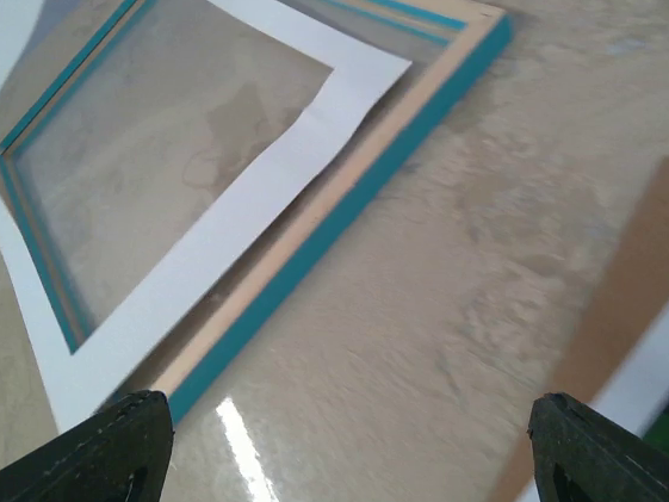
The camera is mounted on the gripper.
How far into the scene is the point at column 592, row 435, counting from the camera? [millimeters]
It's 70 mm away.
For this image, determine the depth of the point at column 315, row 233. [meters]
Roughly 0.249 m from the viewpoint.
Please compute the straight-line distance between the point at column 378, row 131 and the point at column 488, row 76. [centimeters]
Straight line: 7.0 cm.
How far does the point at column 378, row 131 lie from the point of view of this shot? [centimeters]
Roughly 25.5 cm from the viewpoint.
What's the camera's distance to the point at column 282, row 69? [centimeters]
Estimated at 35.2 cm.
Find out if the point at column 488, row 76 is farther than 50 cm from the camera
no
